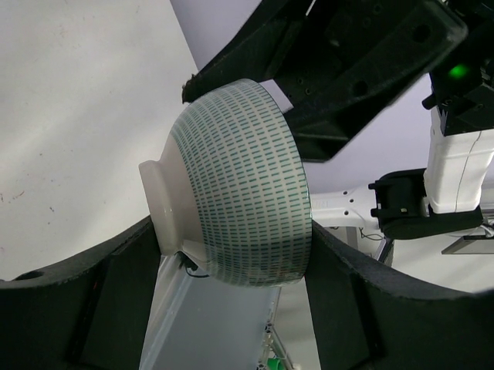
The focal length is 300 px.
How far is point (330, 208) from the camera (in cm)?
49.0
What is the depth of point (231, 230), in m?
0.118
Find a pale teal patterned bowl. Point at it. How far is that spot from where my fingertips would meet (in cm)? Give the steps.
Where the fingertips would meet: pixel (233, 222), depth ≈ 14.9 cm
Pale teal patterned bowl: pixel (227, 193), depth ≈ 11.6 cm
Forward = object depth - fingertip depth = 11.6 - 14.9 = -3.3 cm
Right of the fingertips ≈ -0.1 cm
Down from the fingertips ≈ -1.5 cm
Distance = √(forward² + right² + down²) = √((-3.3)² + (-0.1)² + (-1.5)²) = 3.6 cm
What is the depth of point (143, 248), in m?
0.114
